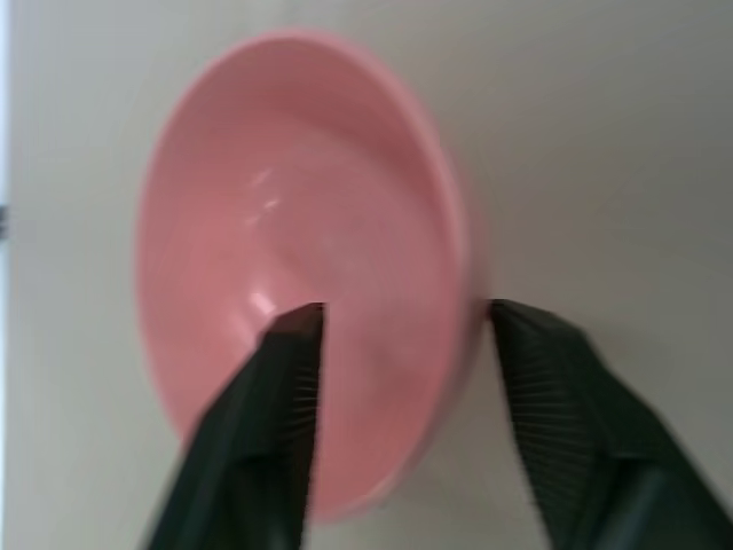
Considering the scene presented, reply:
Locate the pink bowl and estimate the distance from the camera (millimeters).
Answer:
[300,258], 174 millimeters

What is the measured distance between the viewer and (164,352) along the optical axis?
168 mm

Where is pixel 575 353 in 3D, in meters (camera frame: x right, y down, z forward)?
(0.034, 0.012, 0.073)

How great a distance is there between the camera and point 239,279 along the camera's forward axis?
0.587 ft

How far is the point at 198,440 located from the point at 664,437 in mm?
68

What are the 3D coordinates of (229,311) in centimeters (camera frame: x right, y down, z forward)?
(-5.4, 1.3, 17.7)

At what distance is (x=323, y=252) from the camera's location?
0.169 m

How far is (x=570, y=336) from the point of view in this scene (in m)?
0.077

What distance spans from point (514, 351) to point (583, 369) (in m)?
0.018

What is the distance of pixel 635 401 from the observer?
6.6 cm

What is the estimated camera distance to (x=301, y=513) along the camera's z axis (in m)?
0.078

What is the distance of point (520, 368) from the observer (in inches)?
3.32

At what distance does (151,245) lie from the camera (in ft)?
0.549
